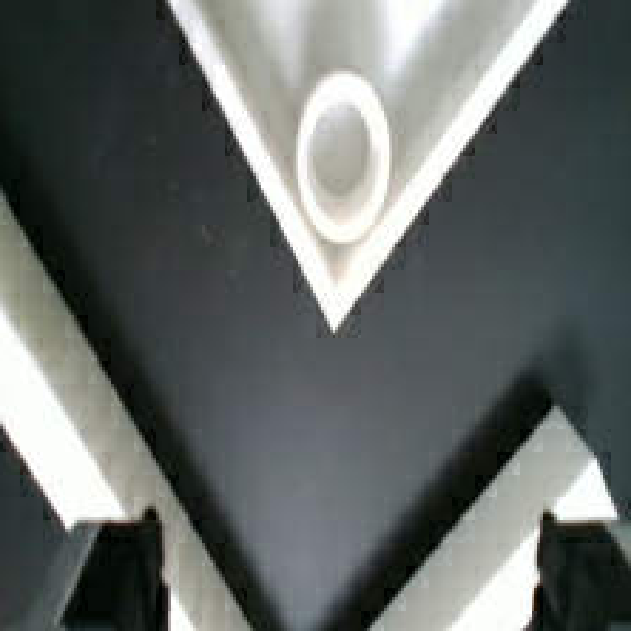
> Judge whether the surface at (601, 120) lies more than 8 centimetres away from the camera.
Yes
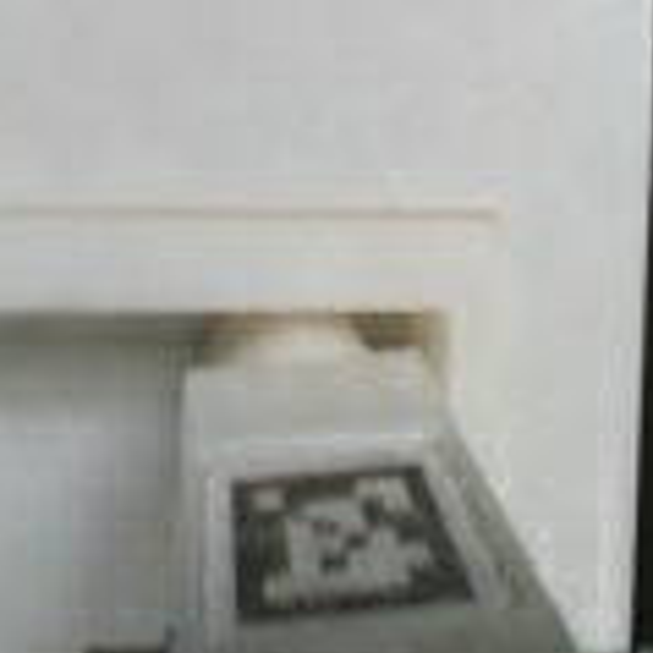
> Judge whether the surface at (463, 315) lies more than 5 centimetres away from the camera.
Yes
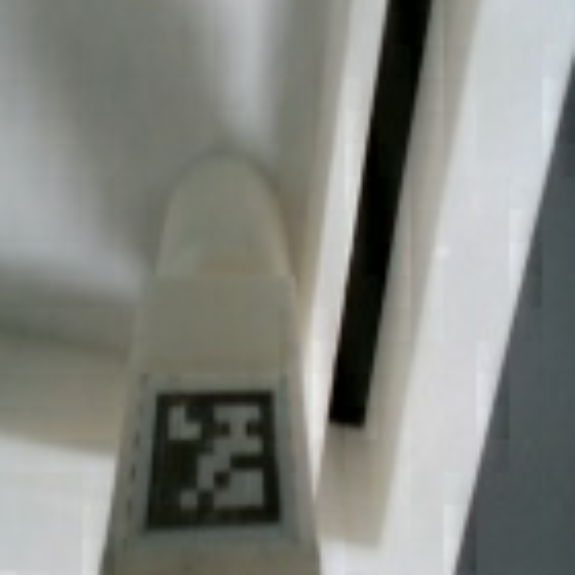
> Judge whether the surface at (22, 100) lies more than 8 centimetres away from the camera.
Yes
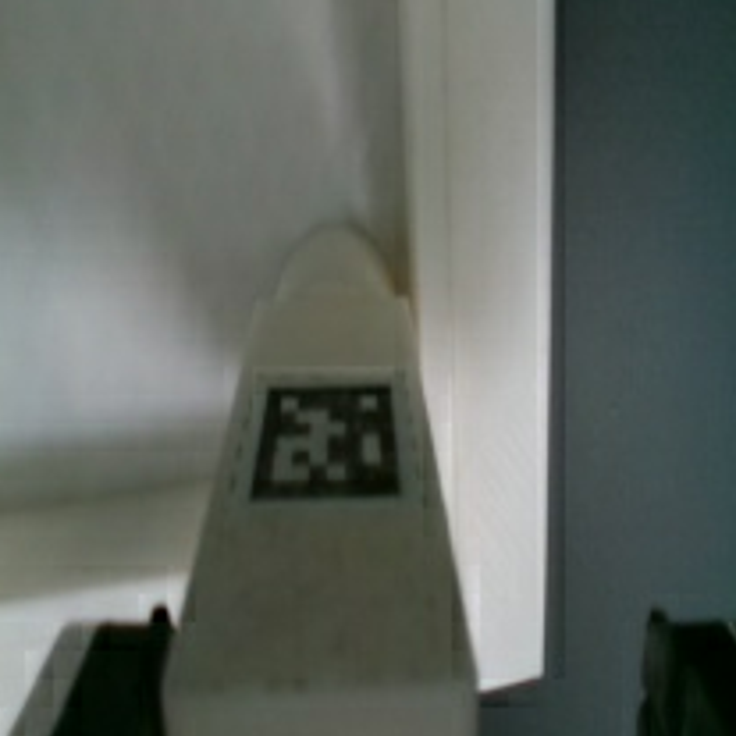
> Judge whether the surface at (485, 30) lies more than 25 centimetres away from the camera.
No
